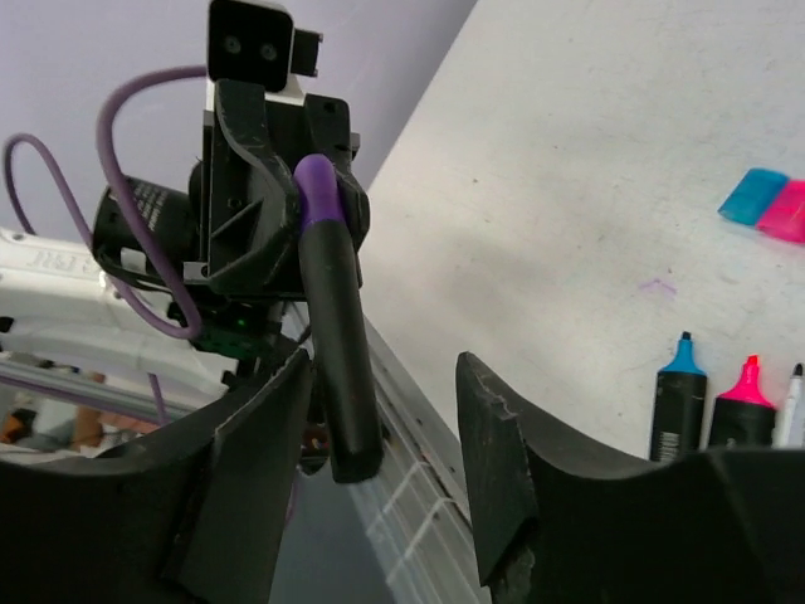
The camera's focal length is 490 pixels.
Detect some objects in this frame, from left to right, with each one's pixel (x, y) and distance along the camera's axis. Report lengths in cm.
- blue highlighter: [681, 391]; 27.8 cm
- blue marker cap: [683, 361]; 28.5 cm
- pink highlighter: [742, 415]; 24.9 cm
- pink marker cap: [746, 390]; 25.4 cm
- blue marker cap: [759, 188]; 29.0 cm

